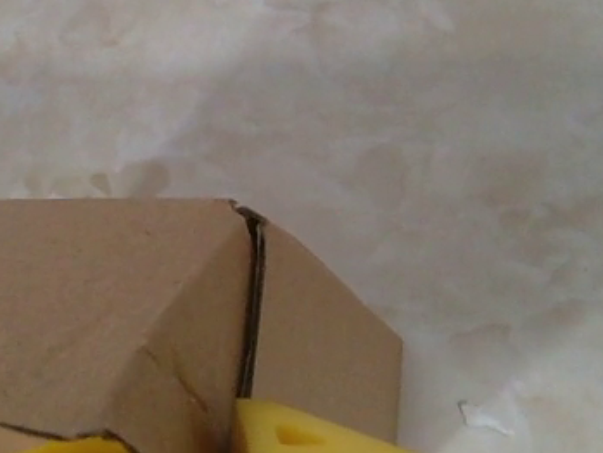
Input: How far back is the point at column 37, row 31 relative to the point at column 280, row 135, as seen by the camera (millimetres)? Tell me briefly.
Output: About 52 millimeters.
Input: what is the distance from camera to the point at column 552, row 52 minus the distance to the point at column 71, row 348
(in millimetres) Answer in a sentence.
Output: The point at column 552, row 52 is 173 millimeters farther back.
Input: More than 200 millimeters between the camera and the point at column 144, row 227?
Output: no
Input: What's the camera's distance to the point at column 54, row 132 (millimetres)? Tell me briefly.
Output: Around 307 millimeters.
